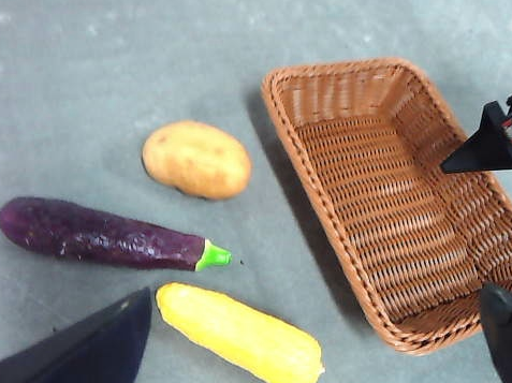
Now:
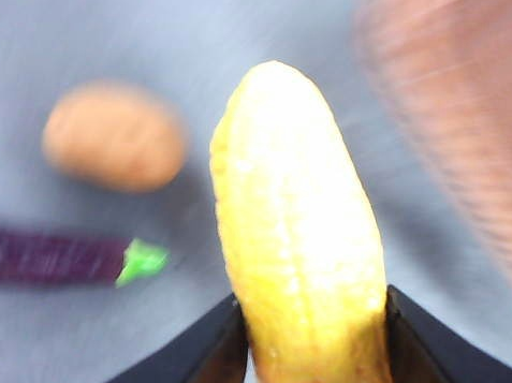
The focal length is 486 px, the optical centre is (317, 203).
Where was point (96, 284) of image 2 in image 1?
[175, 271]
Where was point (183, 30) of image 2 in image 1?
[248, 78]
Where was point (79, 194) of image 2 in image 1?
[165, 199]
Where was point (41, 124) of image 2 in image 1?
[136, 143]
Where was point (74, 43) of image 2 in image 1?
[163, 83]
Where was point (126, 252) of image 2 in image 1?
[202, 246]
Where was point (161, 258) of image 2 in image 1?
[228, 254]
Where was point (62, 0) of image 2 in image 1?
[155, 49]
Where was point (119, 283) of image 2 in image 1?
[198, 269]
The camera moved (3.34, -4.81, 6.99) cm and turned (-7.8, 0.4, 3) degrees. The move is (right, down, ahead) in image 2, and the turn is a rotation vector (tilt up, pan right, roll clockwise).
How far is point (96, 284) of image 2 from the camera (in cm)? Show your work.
Same point in image 1: (175, 271)
Lens distortion: small
Without the rotation = (175, 271) rotated by (7.8, -0.4, -3) degrees = (175, 212)
Parallax in x = 175 − 96 = 79 px
Pixels from centre = 175 − 317 = -142 px
Depth = (focal length × move right − pixels from centre × move ahead) ÷ parallax = (486 × 3.34 − (-142) × 6.99) ÷ 79 = (1623.24 − (-992.58)) ÷ 79 = 2615.82 ÷ 79 = 33.1 cm
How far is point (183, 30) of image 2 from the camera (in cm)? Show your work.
Same point in image 1: (248, 78)
Lens distortion: small
Without the rotation = (248, 78) rotated by (7.8, -0.4, -3) degrees = (233, 8)
Parallax in x = 233 − 183 = 50 px
Pixels from centre = 233 − 317 = -84 px
Depth = (focal length × move right − pixels from centre × move ahead) ÷ parallax = (486 × 3.34 − (-84) × 6.99) ÷ 50 = (1623.24 − (-587.16)) ÷ 50 = 2210.4 ÷ 50 = 44.2 cm
